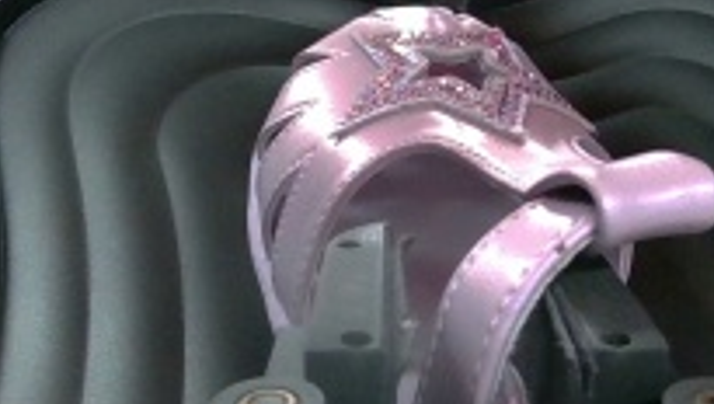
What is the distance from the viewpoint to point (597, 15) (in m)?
0.25

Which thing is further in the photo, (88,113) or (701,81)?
(701,81)

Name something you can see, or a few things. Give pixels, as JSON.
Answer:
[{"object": "purple sandal", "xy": [464, 172]}]

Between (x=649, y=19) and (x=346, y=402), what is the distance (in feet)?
0.71

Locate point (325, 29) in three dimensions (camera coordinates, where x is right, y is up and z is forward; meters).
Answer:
(-0.009, 0.051, 0.227)

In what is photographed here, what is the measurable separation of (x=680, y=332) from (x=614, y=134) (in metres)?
0.07

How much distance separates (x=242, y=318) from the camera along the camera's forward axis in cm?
15.7

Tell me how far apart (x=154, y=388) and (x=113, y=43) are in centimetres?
11.0

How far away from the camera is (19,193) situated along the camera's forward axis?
7.04 inches

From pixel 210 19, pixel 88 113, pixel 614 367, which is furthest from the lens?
pixel 210 19

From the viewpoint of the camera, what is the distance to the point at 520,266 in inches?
3.41

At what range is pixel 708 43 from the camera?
248 millimetres

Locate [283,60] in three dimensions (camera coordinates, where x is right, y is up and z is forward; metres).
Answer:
(-0.020, 0.039, 0.216)

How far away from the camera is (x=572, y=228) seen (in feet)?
0.29

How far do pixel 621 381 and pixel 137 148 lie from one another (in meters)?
0.14

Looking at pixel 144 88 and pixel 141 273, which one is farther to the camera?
pixel 144 88

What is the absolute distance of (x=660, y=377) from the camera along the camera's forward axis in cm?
7.5

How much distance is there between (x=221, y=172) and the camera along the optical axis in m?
0.19
